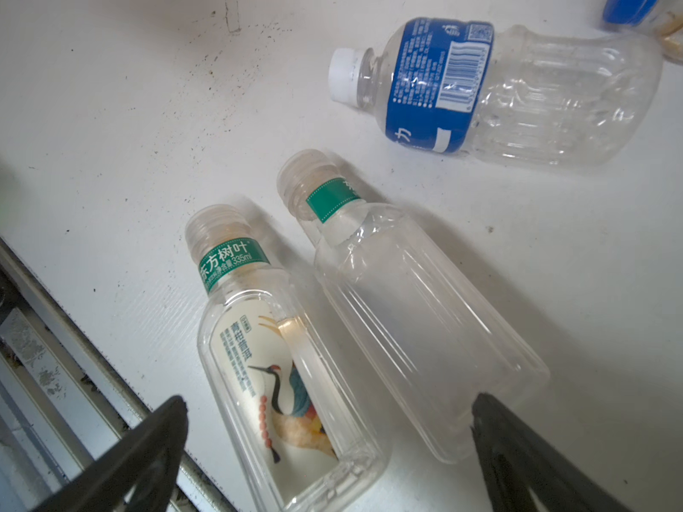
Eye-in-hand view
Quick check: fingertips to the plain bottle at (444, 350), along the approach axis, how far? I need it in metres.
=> The plain bottle at (444, 350): 0.025 metres.
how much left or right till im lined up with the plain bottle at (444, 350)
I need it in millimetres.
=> It comes to 48 millimetres right.
